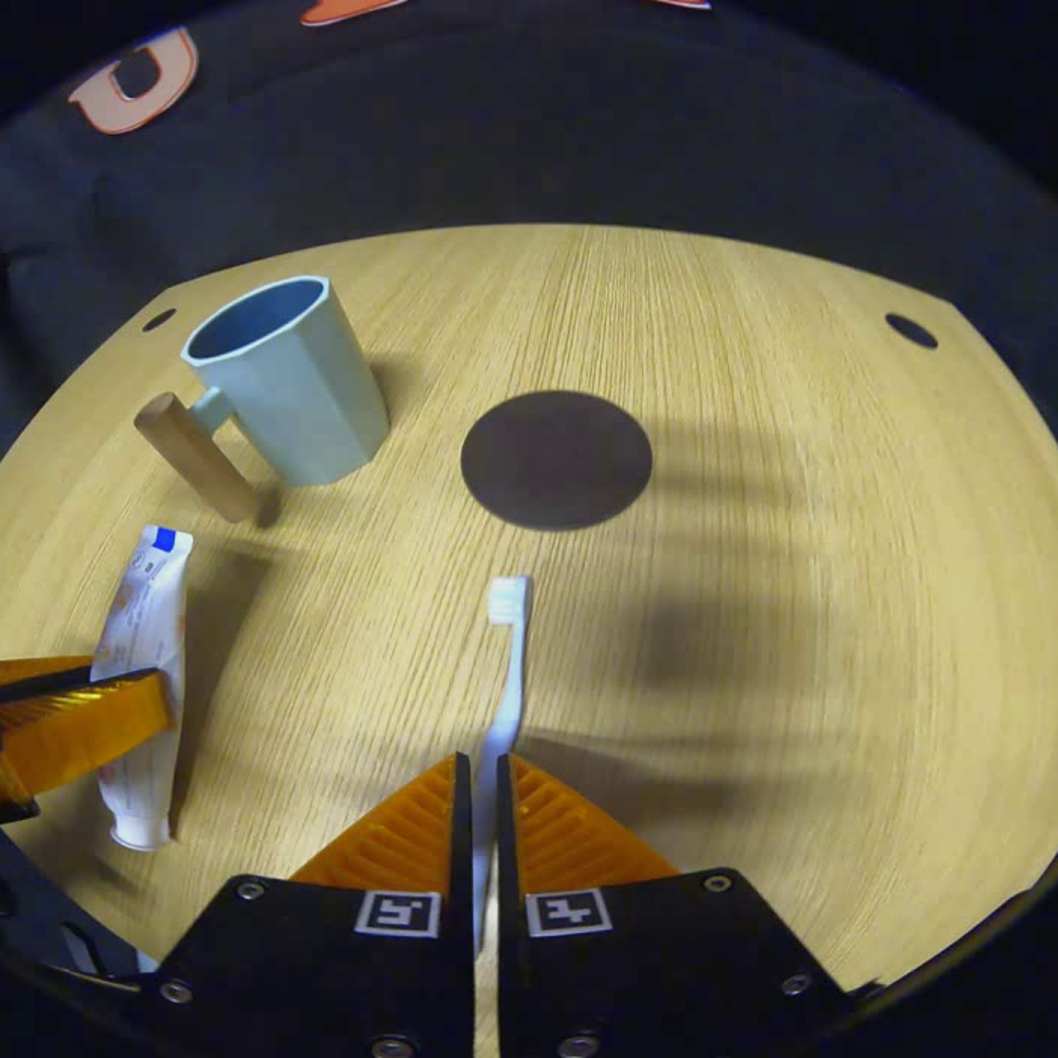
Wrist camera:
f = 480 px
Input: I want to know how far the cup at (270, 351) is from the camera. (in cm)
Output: About 16.0 centimetres.
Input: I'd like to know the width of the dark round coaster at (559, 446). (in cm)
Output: About 8.6 centimetres.
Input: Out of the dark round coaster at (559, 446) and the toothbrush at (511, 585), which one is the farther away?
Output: The dark round coaster.
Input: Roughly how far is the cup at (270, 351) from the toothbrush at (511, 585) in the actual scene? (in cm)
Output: About 14.0 centimetres.
